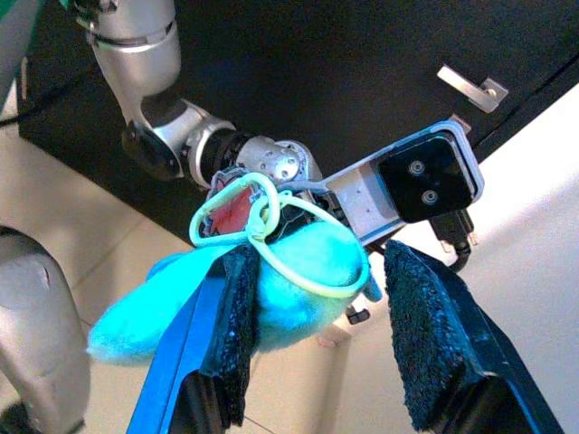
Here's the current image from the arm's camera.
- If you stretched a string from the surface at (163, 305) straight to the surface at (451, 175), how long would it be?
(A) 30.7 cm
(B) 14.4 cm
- B
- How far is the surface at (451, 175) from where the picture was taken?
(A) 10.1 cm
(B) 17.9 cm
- B
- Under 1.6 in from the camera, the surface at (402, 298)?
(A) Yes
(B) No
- B
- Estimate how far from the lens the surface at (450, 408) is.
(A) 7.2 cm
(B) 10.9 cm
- A
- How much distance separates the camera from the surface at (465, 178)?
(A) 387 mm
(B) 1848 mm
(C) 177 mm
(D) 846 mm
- C
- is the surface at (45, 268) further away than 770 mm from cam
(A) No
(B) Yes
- A
